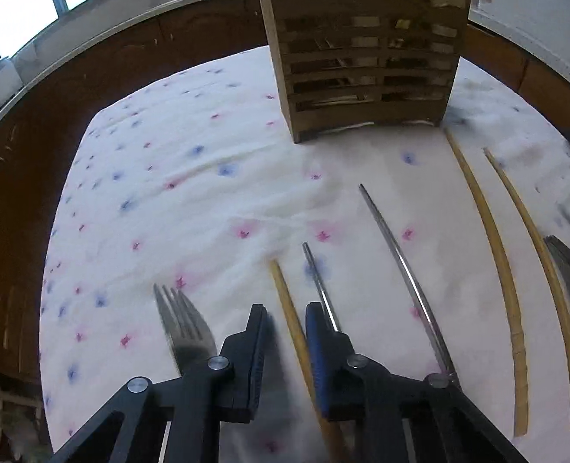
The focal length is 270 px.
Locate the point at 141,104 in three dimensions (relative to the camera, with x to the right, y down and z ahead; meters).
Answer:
(-0.172, -0.156, 0.263)

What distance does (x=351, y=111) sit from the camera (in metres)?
0.170

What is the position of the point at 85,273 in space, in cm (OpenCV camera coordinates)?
(-13.0, 2.6, 13.7)

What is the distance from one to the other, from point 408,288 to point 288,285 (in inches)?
2.25

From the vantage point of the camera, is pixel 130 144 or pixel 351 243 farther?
pixel 130 144

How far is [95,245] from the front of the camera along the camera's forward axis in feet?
0.487

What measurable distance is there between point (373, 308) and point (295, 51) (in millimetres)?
143

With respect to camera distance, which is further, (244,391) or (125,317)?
(125,317)

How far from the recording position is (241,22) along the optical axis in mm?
842

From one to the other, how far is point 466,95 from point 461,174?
15.1 cm

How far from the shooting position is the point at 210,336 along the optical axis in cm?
11.1

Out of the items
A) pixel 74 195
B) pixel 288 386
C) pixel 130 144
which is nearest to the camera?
pixel 288 386

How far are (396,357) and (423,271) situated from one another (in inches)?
1.74

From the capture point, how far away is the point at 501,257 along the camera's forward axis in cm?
11.4

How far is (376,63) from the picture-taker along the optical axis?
0.140 metres

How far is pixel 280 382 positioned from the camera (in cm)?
9.7

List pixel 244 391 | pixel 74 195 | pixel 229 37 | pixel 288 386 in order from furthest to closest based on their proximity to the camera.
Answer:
1. pixel 229 37
2. pixel 74 195
3. pixel 288 386
4. pixel 244 391

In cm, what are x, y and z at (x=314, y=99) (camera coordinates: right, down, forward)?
(1.9, -8.6, 15.9)

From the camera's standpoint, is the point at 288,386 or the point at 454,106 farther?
the point at 454,106

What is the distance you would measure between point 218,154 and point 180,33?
1046mm

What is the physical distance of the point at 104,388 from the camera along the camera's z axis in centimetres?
9.6

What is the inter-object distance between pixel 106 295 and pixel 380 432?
0.492ft

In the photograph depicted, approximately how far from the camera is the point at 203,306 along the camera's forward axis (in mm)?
119
